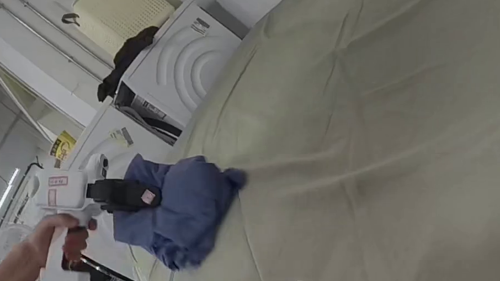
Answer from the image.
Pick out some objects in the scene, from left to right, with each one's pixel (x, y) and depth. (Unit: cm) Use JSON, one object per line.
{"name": "black cloth", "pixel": [130, 49], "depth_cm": 123.6}
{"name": "white washing machine", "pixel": [185, 58], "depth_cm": 132.8}

